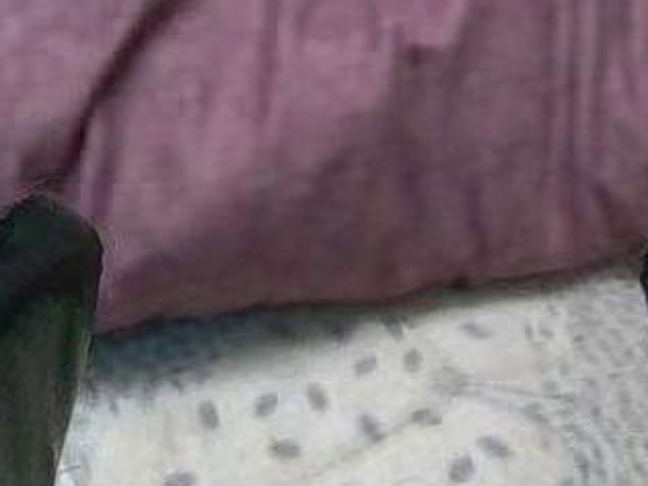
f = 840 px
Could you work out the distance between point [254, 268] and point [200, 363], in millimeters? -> Approximately 35 millimeters.
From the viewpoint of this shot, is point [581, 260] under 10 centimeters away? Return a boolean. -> False
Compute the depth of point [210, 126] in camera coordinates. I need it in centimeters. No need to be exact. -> Approximately 21 centimeters.
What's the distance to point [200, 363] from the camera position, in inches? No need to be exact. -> Approximately 9 inches.
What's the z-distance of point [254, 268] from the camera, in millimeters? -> Approximately 214 millimeters.
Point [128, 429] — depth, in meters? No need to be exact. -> Approximately 0.21 meters.
